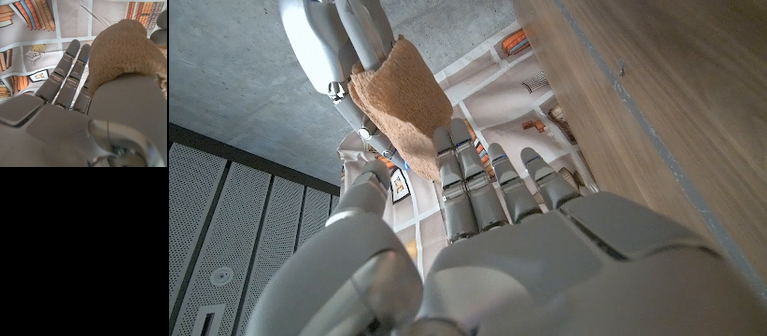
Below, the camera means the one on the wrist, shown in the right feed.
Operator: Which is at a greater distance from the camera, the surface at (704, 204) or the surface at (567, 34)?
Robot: I think the surface at (567, 34).
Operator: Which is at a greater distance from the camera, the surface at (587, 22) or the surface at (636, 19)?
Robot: I think the surface at (587, 22).
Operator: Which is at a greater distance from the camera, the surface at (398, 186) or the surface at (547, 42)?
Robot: I think the surface at (398, 186).
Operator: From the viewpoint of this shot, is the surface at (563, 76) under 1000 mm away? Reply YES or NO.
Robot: YES
